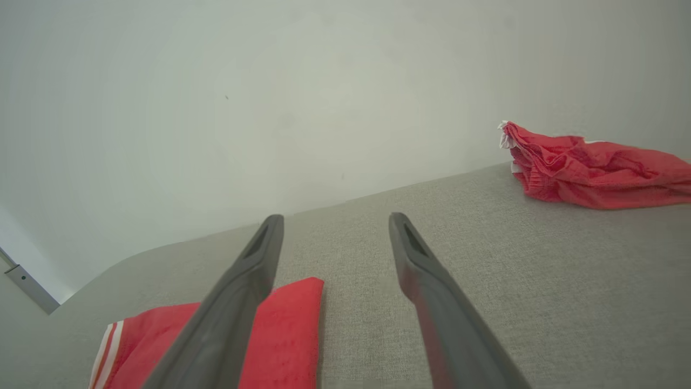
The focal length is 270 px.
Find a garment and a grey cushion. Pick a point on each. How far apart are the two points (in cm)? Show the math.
Garment: pixel (598, 174), depth ≈ 24.9 cm
Grey cushion: pixel (572, 273), depth ≈ 21.0 cm
Gap across the image ≈ 10.5 cm
Depth gap = 24.9 - 21.0 = 3.9 cm
Straight-line distance = √(gap across the image² + depth gap²) = √(10.5² + 3.9²) = 11.2 cm
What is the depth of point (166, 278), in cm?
39.7
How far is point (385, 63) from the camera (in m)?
0.524
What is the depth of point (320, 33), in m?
0.513
